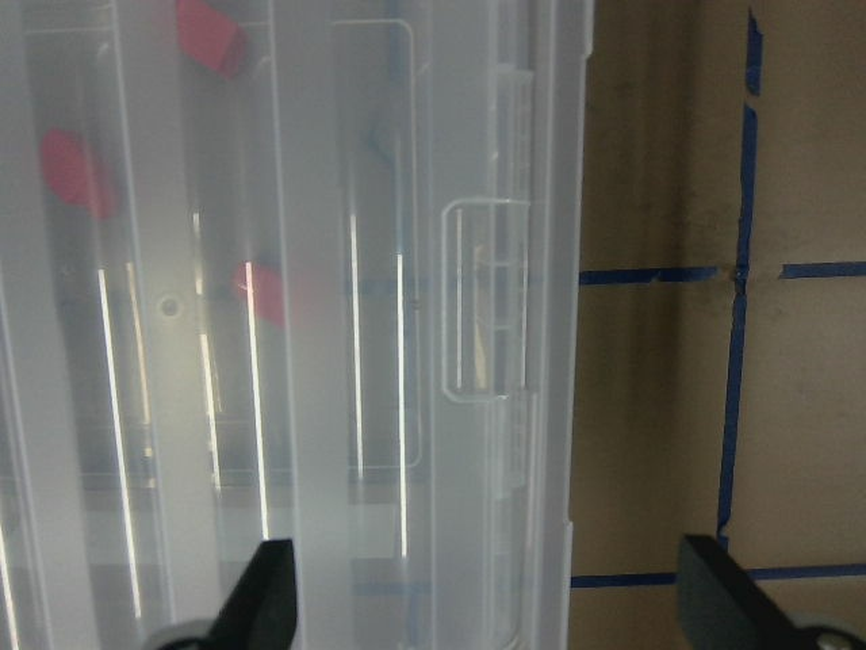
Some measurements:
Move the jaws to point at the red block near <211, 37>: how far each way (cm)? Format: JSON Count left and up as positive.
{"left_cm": 11.2, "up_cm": 17.4}
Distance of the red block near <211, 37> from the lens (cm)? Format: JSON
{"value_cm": 27.6}
